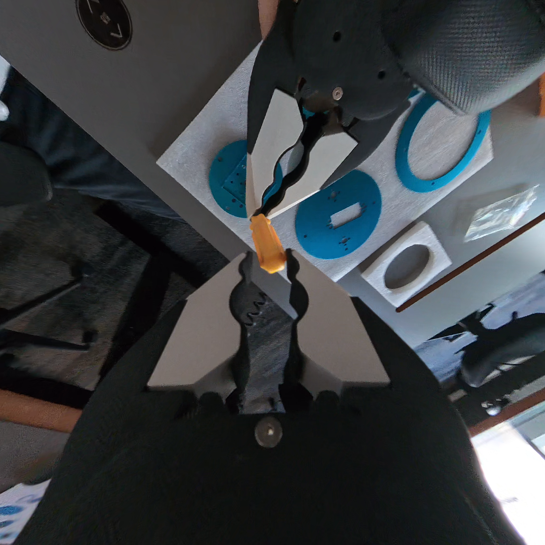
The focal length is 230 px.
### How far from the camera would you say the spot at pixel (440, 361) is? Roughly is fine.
2.15 m or so.

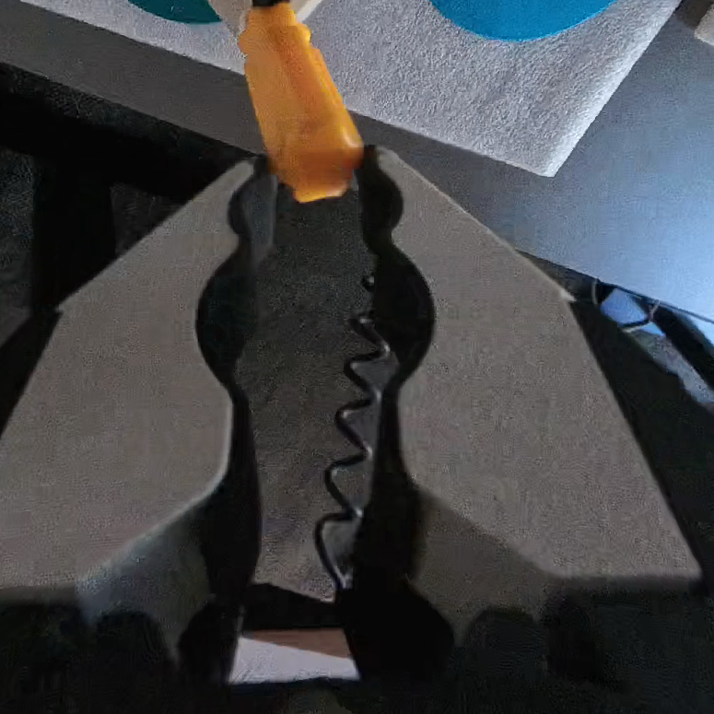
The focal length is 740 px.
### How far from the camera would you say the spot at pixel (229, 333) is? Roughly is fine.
0.11 m or so.

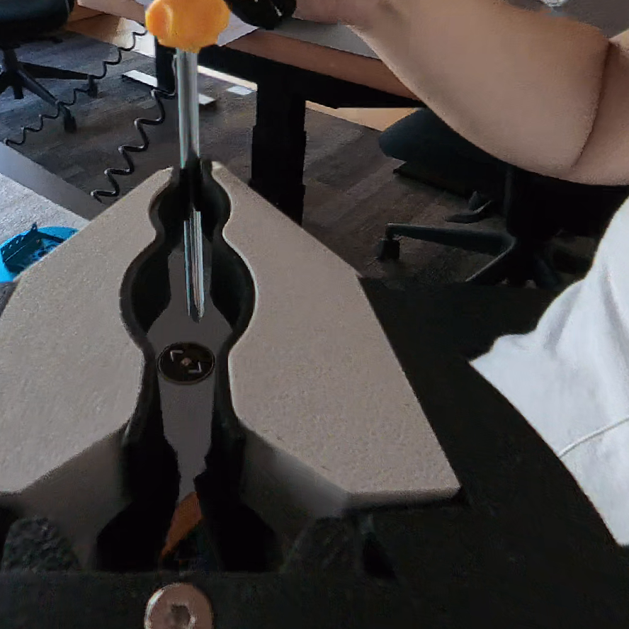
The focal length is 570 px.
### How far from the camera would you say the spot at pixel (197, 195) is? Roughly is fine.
0.12 m or so.

